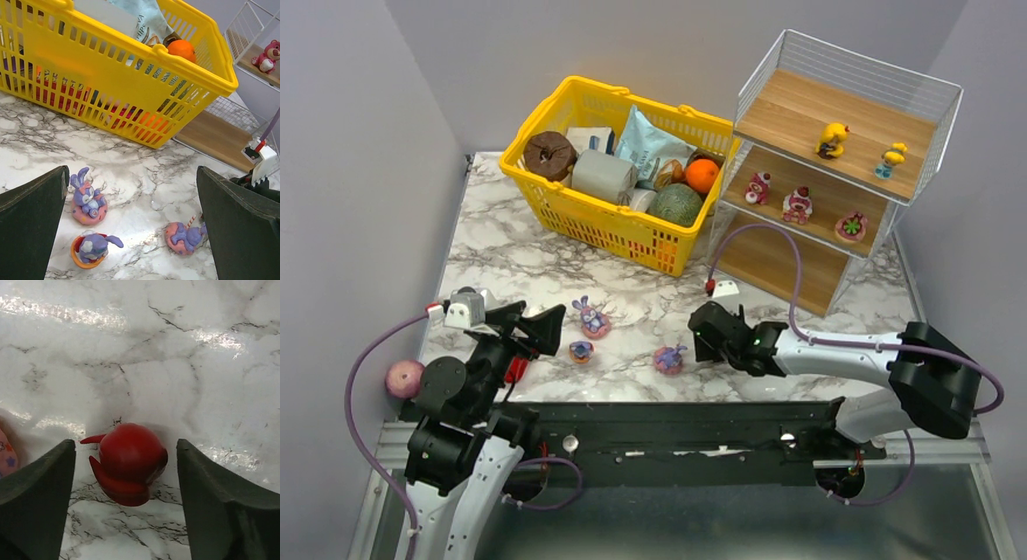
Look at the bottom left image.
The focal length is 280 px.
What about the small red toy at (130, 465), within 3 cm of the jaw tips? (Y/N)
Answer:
Y
